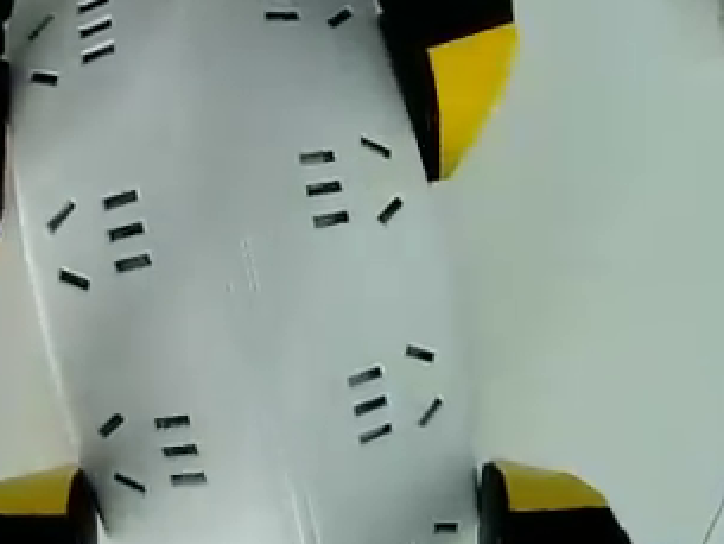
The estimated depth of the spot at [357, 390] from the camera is 0.10 metres.
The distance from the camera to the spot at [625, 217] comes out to 0.15 metres.
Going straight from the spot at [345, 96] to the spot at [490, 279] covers 0.07 metres.
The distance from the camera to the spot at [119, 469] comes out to 0.09 metres.
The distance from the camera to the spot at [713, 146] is 0.17 metres.
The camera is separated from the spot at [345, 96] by 0.10 metres.
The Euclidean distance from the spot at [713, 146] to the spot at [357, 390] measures 0.18 metres.
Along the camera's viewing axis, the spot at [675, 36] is 0.16 metres out.
